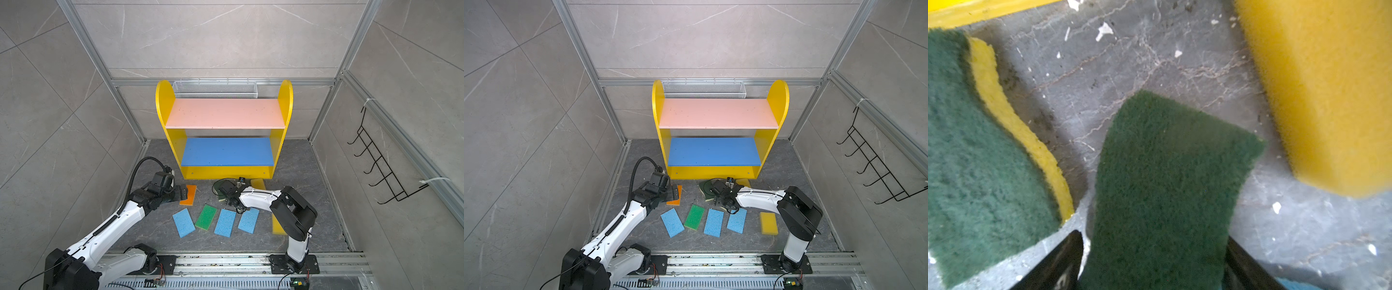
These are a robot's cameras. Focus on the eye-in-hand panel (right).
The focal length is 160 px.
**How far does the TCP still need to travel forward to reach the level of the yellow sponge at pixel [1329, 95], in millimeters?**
roughly 9 mm

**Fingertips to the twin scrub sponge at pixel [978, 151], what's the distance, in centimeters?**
roughly 9.8 cm

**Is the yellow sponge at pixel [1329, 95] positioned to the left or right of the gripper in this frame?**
right

